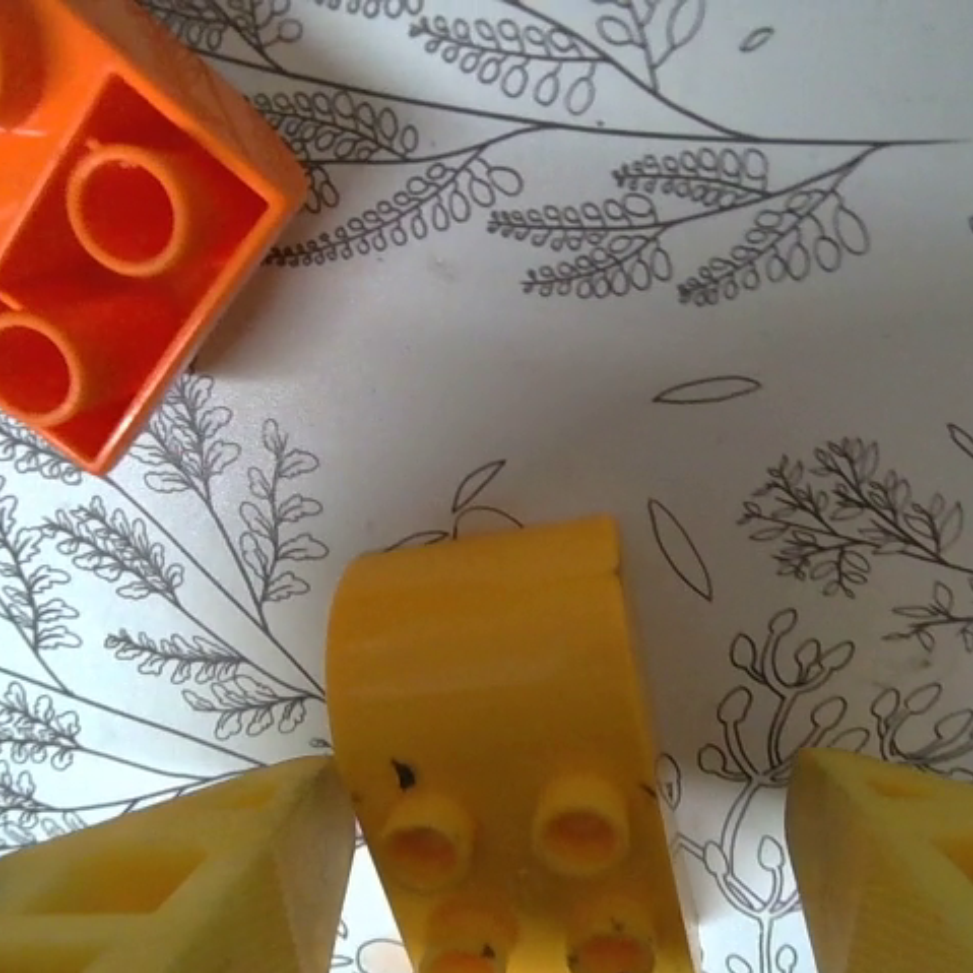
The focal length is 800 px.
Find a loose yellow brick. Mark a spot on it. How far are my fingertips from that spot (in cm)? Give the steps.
Where the fingertips would meet: at (570, 789), depth ~ 9.3 cm
Loose yellow brick: at (484, 693), depth ~ 7.6 cm
Forward = object depth - fingertip depth = 7.6 - 9.3 = -1.7 cm
Right of the fingertips ~ -0.9 cm
Down from the fingertips ~ -1.6 cm
Straight-line distance = sqrt(forward**2 + right**2 + down**2) = sqrt((-1.7)**2 + (-0.9)**2 + (-1.6)**2) = 2.5 cm
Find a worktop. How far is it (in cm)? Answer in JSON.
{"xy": [880, 305], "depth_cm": 7.9}
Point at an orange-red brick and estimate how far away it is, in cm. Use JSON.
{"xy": [78, 226], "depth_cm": 6.3}
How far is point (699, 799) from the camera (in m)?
0.102
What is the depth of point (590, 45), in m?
0.073
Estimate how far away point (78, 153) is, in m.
0.062
